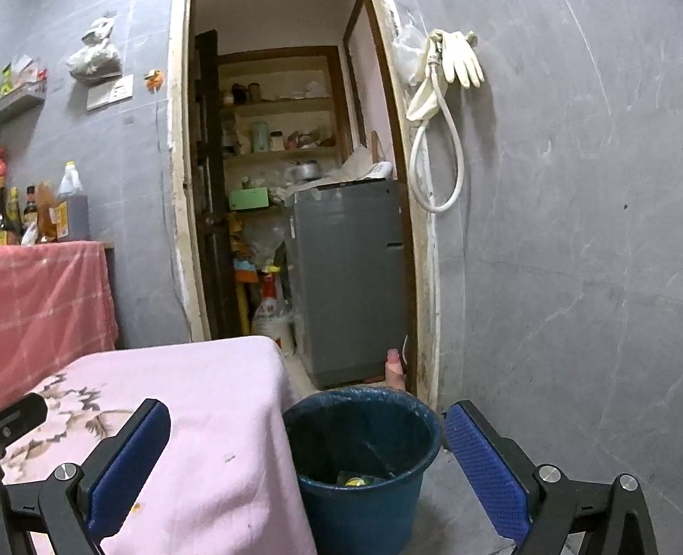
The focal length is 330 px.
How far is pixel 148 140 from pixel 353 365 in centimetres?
114.7

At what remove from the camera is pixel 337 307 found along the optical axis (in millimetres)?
1319

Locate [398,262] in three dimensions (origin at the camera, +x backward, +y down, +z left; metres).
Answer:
(-1.360, -0.064, -0.234)

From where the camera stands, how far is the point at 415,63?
2.614ft

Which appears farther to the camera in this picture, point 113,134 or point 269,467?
point 113,134

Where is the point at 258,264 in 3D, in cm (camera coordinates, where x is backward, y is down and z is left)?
(-202.6, -8.8, 51.5)

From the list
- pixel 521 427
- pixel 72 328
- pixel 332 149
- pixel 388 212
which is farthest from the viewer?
pixel 332 149

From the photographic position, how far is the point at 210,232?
5.148ft

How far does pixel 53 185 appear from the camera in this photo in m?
0.719

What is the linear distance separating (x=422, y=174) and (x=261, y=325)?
1221 mm

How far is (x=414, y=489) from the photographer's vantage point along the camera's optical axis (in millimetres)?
392

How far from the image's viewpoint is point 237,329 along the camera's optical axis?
169.1 cm

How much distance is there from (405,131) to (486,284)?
516 millimetres

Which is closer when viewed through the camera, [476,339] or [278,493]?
[278,493]

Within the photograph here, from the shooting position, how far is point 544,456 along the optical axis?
1.935 ft

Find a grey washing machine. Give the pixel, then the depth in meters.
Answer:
[350,281], 1.320 meters

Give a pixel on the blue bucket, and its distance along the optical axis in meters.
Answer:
[361,507], 0.355 meters

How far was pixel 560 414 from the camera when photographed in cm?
56.0

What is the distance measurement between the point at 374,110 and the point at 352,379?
1397 millimetres
